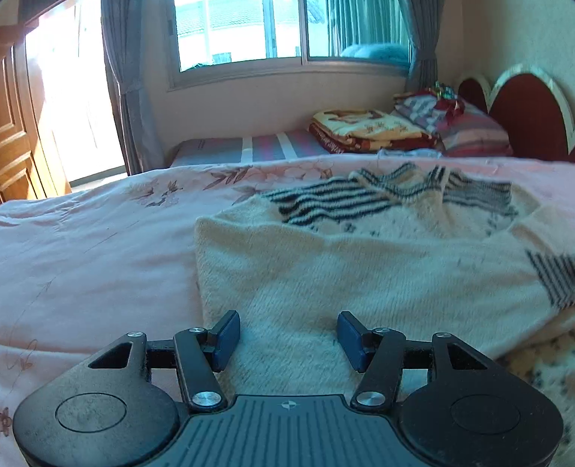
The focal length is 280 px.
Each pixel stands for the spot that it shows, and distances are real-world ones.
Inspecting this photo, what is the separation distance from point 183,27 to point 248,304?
2.006 meters

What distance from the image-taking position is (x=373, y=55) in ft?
6.046

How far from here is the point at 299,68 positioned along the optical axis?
1.583 meters

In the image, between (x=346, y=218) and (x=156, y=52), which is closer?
(x=346, y=218)

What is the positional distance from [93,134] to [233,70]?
6.935 feet

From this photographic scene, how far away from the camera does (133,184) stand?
1.201 feet

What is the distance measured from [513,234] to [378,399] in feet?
0.873

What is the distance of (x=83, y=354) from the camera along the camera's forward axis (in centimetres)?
14.1

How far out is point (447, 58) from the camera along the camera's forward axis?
1.510 metres

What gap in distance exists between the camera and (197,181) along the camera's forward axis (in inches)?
13.79

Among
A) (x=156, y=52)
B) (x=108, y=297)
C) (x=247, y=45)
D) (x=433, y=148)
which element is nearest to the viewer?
(x=108, y=297)

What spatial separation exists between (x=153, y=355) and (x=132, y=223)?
0.244 meters

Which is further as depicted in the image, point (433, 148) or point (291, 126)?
point (291, 126)

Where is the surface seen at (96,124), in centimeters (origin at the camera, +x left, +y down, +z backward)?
(218.6, -129.4, -248.8)

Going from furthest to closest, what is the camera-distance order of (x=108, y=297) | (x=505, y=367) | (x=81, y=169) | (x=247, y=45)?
(x=81, y=169) > (x=247, y=45) > (x=108, y=297) > (x=505, y=367)

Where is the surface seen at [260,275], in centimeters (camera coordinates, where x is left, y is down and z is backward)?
(1.9, 2.9, -19.4)

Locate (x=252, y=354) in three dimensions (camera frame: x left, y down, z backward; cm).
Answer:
(1.9, 6.4, -13.9)

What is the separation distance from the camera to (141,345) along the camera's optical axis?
8.3 centimetres

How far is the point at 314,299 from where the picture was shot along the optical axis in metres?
0.174

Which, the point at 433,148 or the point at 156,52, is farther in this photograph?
the point at 156,52

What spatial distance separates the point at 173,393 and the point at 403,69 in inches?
85.65

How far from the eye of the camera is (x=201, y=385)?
66 mm

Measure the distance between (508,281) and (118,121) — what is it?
6.581ft
